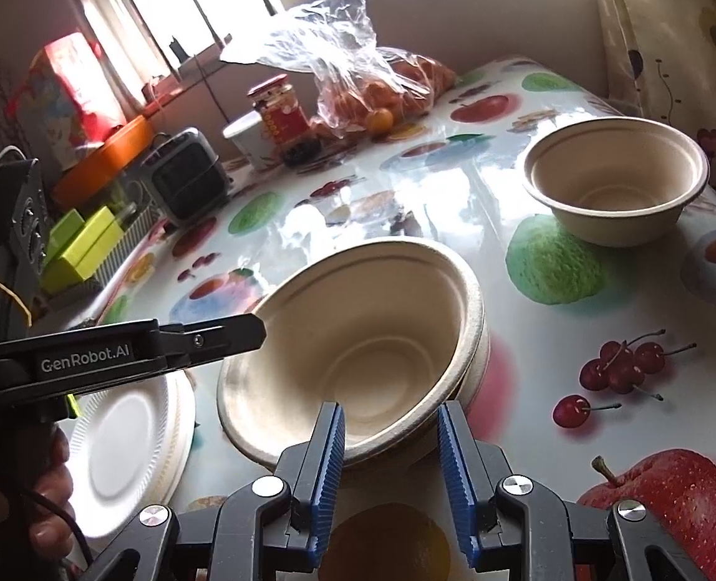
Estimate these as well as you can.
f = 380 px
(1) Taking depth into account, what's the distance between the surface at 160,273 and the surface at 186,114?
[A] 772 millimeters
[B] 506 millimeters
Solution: [B] 506 millimeters
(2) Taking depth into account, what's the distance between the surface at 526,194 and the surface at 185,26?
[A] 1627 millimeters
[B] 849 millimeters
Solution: [B] 849 millimeters
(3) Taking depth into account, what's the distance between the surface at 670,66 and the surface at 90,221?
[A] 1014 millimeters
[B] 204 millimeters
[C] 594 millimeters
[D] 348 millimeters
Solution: [A] 1014 millimeters
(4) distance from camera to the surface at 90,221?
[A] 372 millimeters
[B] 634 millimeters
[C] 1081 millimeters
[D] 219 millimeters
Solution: [B] 634 millimeters
